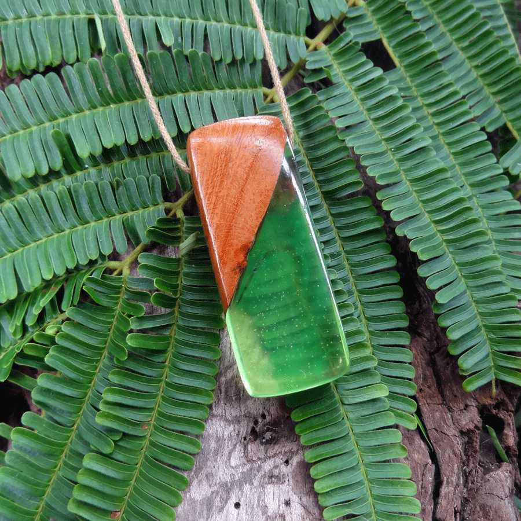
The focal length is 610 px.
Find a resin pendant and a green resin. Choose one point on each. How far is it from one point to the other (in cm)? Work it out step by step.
Resin pendant: pixel (265, 257), depth ≈ 11.0 cm
Green resin: pixel (286, 304), depth ≈ 10.8 cm
Gap in the image plane ≈ 0.9 cm
Depth gap = 11.0 − 10.8 = 0.2 cm
Straight-line distance = √(gap in the image plane² + depth gap²) = √(0.9² + 0.2²) = 0.9 cm
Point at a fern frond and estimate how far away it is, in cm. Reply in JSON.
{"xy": [353, 246], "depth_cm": 11.6}
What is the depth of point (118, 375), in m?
0.108
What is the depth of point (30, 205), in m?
0.115
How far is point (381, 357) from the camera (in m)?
0.113
